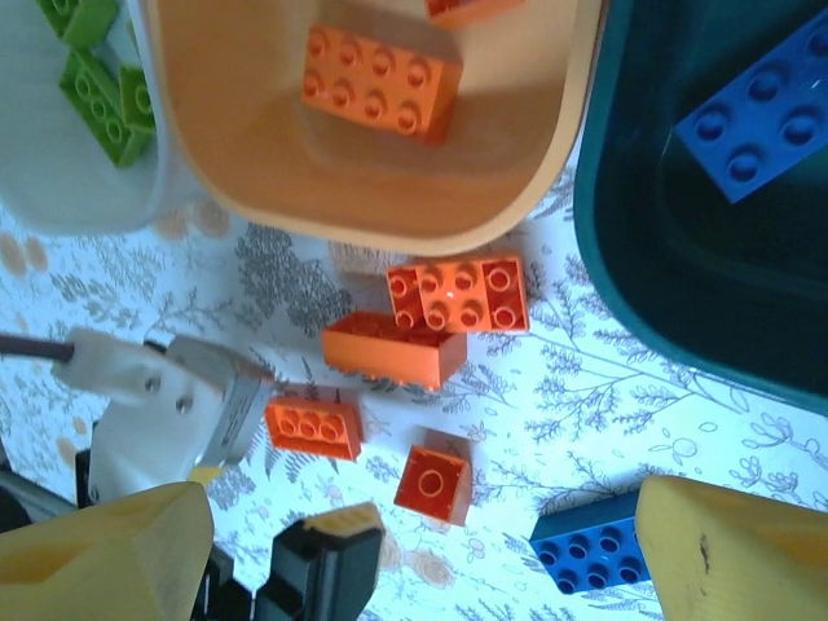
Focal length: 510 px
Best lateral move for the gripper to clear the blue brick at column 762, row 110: left.
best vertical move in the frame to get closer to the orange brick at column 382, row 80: up
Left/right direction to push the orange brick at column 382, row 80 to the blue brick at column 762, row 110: right.
